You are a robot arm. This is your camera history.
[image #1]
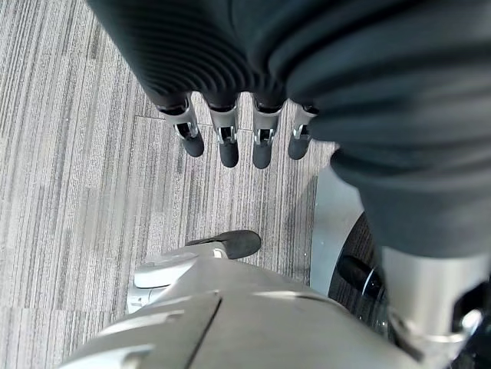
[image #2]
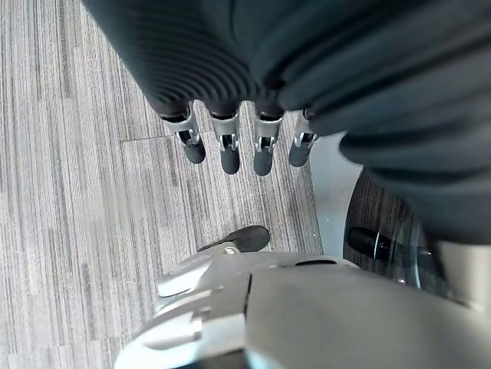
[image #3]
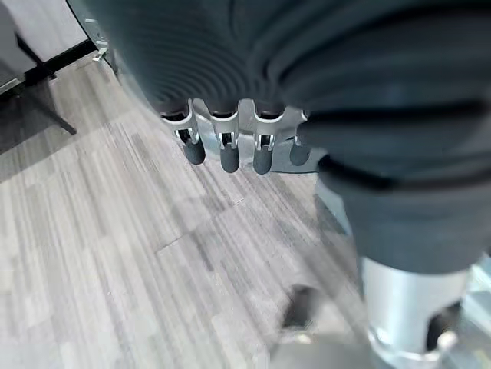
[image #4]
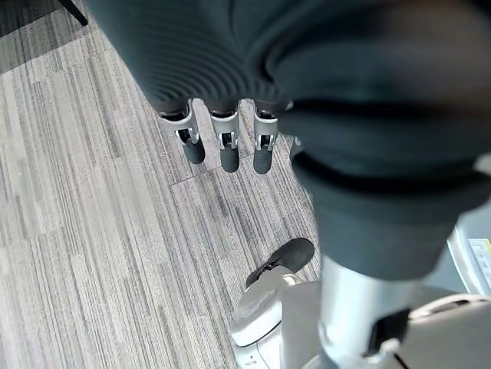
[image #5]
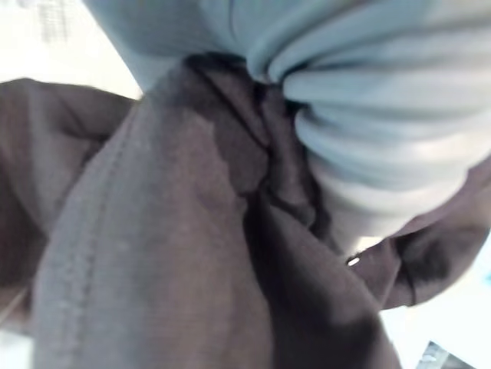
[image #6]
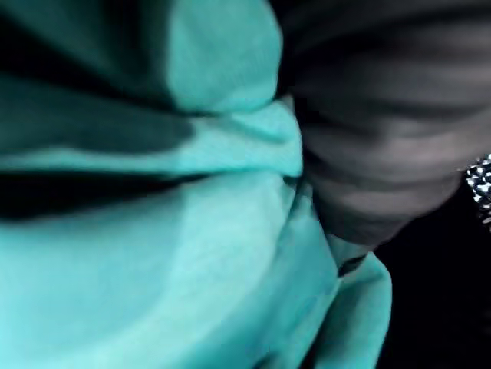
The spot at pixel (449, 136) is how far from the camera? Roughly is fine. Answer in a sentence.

From where the picture was taken, the spot at pixel (449, 136) is about 70mm away.

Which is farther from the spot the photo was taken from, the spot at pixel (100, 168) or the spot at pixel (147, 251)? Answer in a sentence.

Between the spot at pixel (100, 168) and the spot at pixel (147, 251), the one lying at greater depth is the spot at pixel (147, 251).

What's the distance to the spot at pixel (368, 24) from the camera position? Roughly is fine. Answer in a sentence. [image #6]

The spot at pixel (368, 24) lies at roughly 50mm from the camera.

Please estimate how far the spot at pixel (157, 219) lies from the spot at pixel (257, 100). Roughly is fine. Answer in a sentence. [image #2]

From the spot at pixel (157, 219) to the spot at pixel (257, 100) it is 527mm.

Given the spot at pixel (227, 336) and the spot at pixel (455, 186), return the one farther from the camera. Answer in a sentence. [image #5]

Depth comparison of the spot at pixel (227, 336) and the spot at pixel (455, 186): the farther is the spot at pixel (455, 186).

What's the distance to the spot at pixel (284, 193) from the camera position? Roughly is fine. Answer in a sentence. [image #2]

Relative to the camera, the spot at pixel (284, 193) sits at a depth of 579mm.

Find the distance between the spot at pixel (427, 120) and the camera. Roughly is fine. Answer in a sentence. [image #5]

Along the camera's viewing axis, the spot at pixel (427, 120) is 51mm out.

